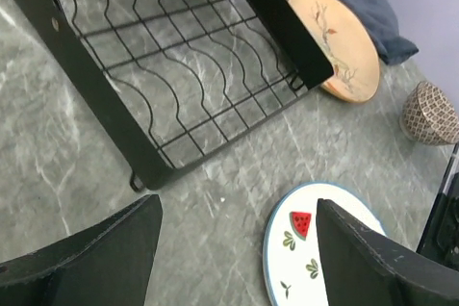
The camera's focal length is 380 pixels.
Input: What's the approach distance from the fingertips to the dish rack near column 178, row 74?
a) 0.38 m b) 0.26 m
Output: b) 0.26 m
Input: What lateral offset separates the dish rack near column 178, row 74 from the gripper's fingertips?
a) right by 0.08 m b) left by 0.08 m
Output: b) left by 0.08 m
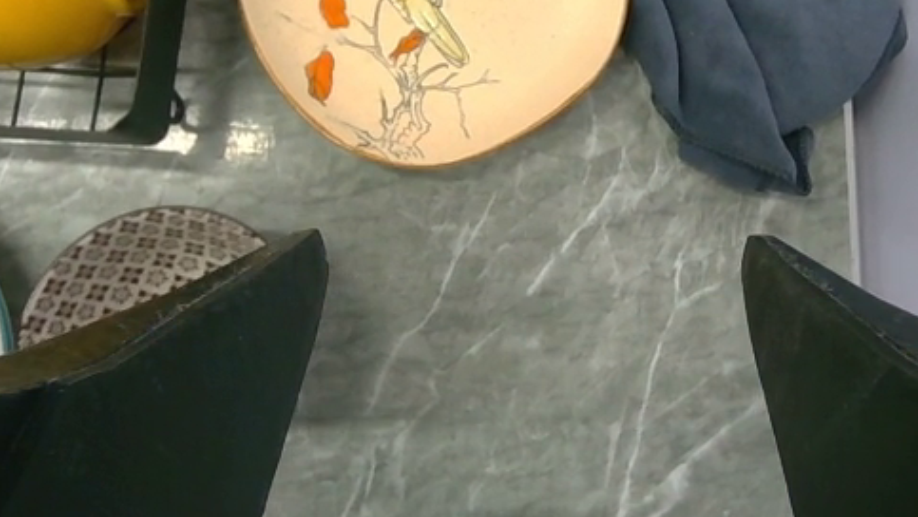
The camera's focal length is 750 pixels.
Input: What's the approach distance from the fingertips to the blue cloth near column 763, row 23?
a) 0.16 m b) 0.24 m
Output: b) 0.24 m
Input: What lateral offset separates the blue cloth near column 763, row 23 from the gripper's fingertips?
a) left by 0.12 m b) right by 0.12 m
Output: b) right by 0.12 m
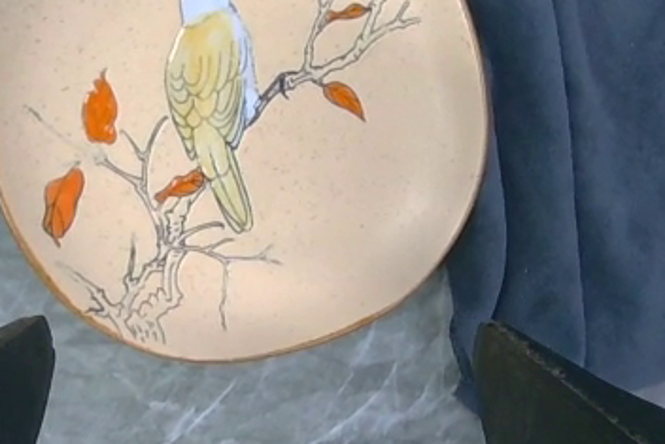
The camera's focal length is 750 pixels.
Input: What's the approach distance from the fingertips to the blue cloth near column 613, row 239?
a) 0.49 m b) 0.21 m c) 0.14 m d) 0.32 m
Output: c) 0.14 m
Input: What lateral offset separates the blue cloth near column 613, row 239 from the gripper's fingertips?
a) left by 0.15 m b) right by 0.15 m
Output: b) right by 0.15 m
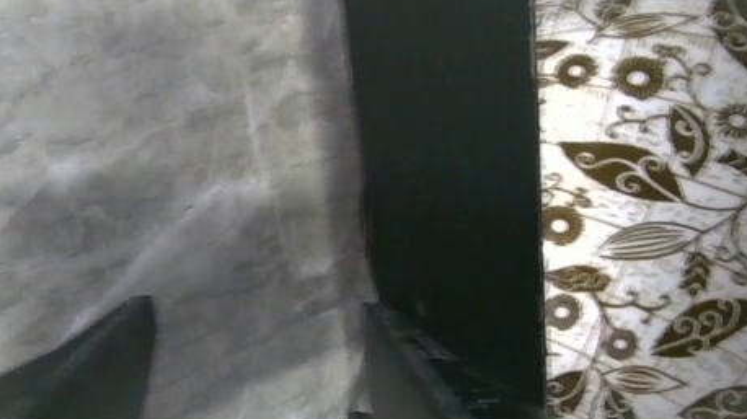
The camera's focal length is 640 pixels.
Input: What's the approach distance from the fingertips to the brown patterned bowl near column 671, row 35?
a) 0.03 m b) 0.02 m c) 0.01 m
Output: a) 0.03 m
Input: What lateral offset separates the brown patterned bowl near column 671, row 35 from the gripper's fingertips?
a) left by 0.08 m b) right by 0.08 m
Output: b) right by 0.08 m
